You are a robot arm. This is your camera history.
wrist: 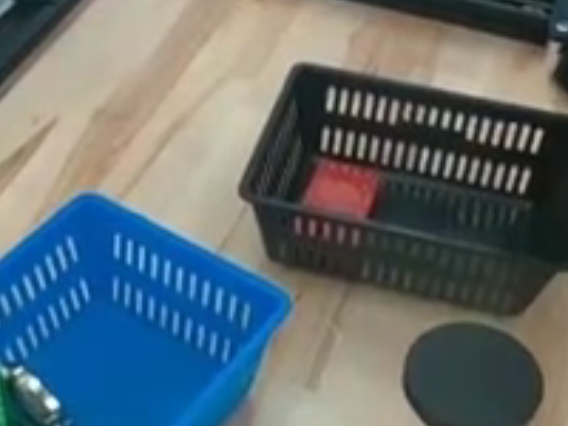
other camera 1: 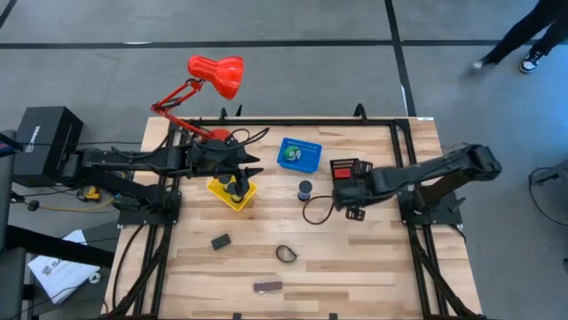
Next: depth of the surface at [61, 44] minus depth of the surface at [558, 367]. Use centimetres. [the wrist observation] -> 17.3
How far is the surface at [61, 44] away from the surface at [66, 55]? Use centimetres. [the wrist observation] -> 1.4
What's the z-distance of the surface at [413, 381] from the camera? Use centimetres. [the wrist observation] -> 29.4
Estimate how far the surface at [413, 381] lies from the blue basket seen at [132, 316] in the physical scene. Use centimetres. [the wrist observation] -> 17.6
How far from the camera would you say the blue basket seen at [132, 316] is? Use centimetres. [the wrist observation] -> 42.9
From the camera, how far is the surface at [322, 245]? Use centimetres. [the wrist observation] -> 44.0
